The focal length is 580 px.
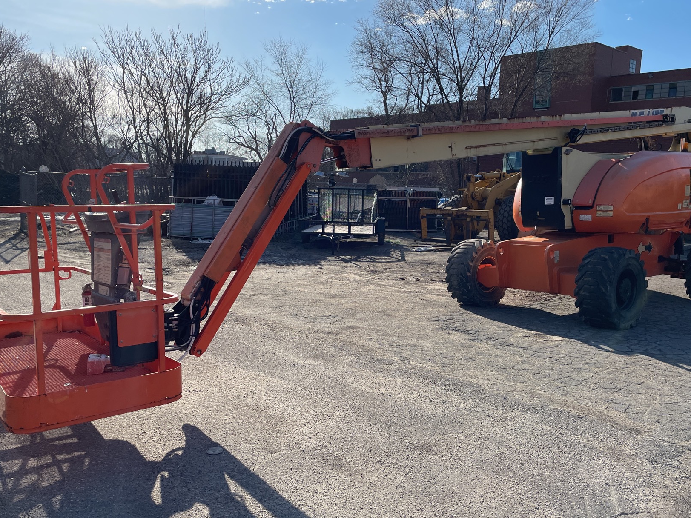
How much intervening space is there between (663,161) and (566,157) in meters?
1.63

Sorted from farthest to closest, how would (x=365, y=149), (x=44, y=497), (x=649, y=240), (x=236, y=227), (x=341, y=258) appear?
(x=341, y=258)
(x=649, y=240)
(x=365, y=149)
(x=236, y=227)
(x=44, y=497)

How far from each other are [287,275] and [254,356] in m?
6.05

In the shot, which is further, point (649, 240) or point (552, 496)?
point (649, 240)

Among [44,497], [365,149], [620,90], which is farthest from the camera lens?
[620,90]

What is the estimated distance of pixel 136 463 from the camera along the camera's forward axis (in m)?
4.14

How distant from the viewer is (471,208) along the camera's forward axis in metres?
18.1

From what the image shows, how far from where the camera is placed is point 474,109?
31129mm

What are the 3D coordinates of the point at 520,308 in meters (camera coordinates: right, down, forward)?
(2.80, 0.80, 9.23)

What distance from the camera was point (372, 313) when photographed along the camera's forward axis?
889 cm

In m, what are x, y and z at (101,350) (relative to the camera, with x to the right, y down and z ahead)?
(-2.05, 0.77, 4.92)

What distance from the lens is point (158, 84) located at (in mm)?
25818

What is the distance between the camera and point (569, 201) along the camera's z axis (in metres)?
8.47

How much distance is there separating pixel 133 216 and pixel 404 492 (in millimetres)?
2842

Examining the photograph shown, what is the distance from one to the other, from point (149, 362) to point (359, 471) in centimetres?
172

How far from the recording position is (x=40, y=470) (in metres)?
4.00

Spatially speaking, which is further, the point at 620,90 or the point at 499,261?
the point at 620,90

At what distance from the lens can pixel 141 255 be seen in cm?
1512

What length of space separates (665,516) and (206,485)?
288cm

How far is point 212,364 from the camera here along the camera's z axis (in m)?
6.30

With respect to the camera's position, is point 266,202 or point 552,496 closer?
point 552,496

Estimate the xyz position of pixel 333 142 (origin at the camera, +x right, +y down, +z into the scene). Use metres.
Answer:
(-0.11, -1.12, 5.58)

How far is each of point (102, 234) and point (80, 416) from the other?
160 centimetres
